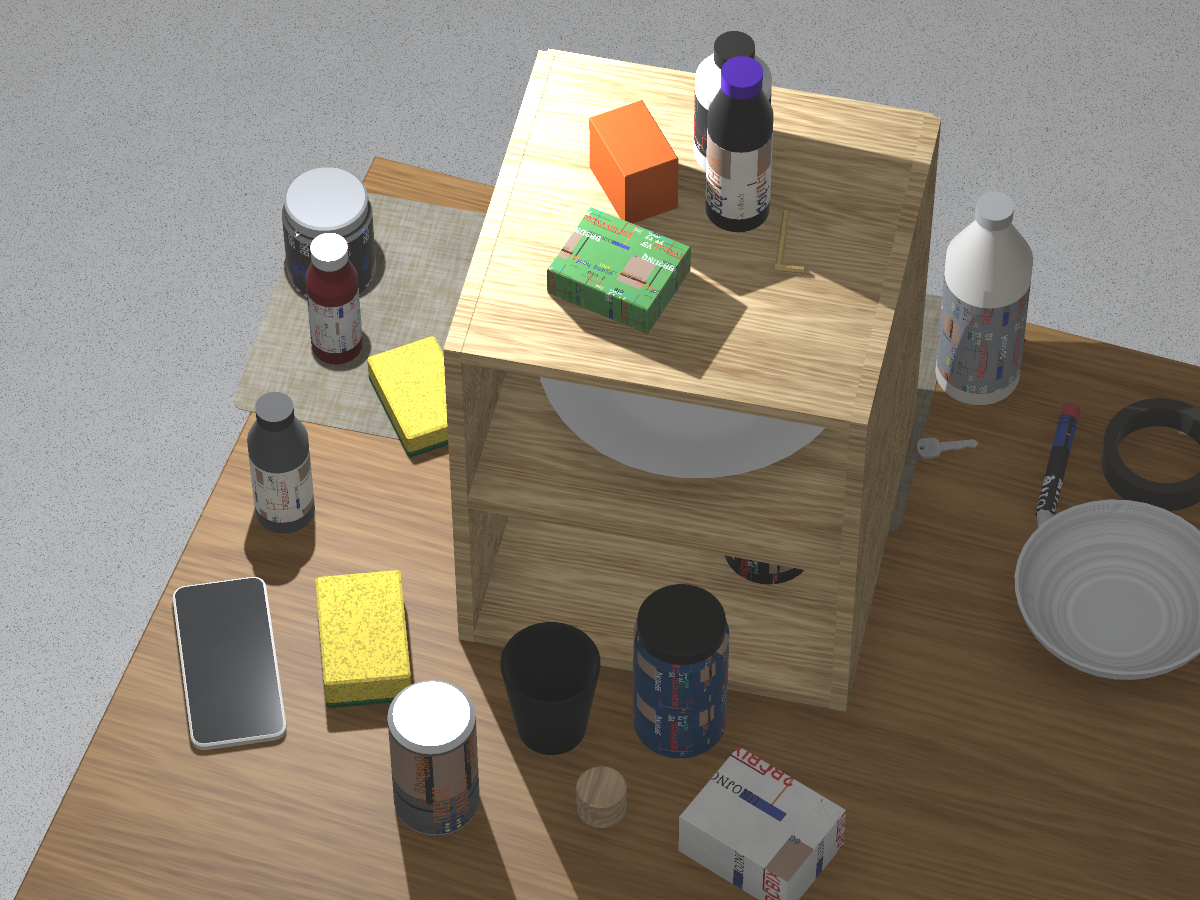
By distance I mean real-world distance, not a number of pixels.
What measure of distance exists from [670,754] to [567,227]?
0.43 meters

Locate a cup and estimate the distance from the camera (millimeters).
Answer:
(550, 684), 3389 millimeters

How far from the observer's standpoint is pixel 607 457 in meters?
3.31

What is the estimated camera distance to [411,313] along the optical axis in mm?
3638

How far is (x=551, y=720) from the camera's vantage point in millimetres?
3320

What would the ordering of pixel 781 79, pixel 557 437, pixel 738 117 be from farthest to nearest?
pixel 781 79 > pixel 557 437 > pixel 738 117

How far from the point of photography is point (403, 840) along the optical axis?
3.33 m

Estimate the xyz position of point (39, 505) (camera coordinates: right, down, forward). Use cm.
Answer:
(-55.7, 5.5, 432.2)

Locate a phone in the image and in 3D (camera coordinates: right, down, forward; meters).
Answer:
(229, 663), at (-0.291, 0.168, 3.416)

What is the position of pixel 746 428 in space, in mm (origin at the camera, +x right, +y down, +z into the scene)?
(112, -16, 3317)

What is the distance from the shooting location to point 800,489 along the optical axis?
328.8 cm

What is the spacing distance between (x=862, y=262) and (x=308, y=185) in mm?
598

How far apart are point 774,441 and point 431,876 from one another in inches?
16.59

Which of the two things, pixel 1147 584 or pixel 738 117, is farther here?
pixel 1147 584

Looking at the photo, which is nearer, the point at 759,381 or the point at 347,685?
the point at 759,381

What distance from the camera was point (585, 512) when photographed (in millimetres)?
3276

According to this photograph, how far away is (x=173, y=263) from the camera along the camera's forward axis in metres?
4.51

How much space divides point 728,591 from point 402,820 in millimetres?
328

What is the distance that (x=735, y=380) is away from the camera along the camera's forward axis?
3.13 metres
